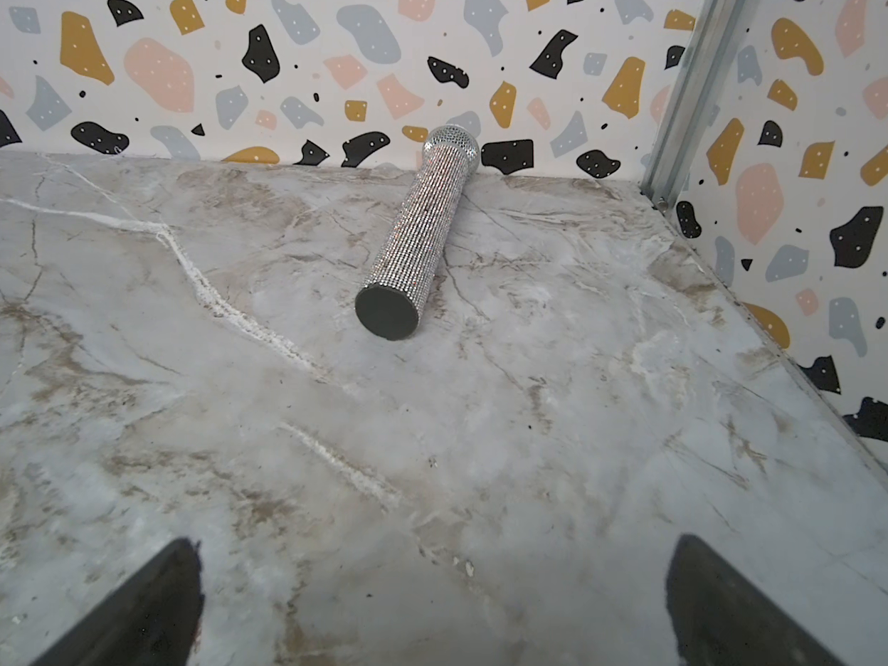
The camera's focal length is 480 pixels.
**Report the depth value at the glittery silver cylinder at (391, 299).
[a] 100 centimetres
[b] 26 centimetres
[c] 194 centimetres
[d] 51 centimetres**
b

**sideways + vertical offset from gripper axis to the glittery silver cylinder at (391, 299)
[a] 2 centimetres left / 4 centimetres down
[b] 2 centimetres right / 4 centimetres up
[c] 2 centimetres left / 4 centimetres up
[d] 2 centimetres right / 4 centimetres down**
a

